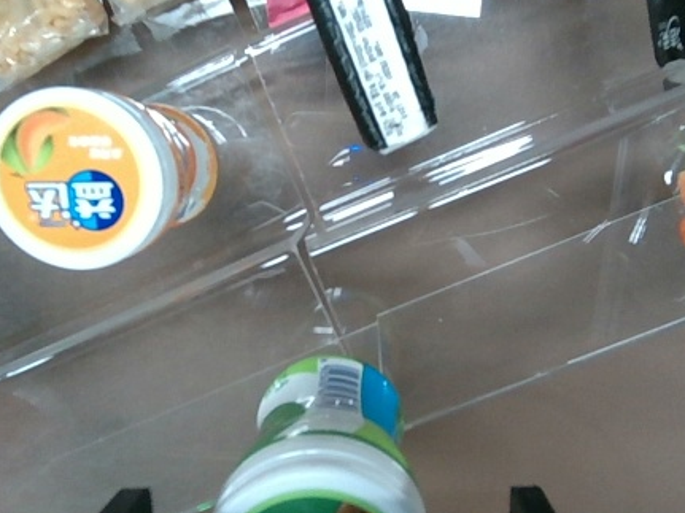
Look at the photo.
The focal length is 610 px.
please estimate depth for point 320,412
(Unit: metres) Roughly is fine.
0.17 m
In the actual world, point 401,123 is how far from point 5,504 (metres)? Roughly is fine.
0.23 m
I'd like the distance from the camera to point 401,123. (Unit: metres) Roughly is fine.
0.21 m
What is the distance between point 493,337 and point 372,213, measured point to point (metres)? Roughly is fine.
0.10 m
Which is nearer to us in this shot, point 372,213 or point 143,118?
point 143,118
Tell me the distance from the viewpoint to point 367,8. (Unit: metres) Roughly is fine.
0.20 m
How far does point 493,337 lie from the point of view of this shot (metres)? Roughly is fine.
0.36 m
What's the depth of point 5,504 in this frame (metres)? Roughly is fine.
0.26 m
